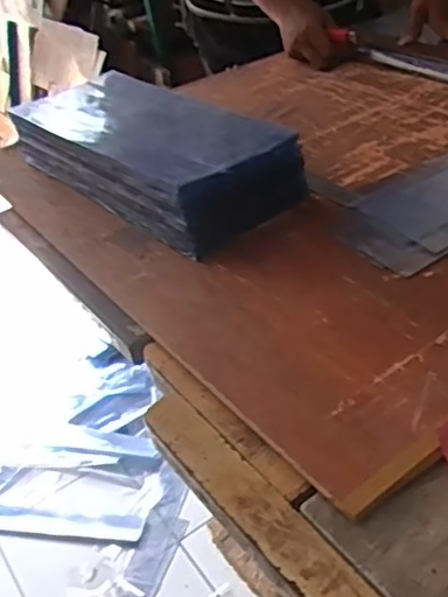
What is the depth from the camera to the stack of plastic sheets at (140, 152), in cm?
80.2
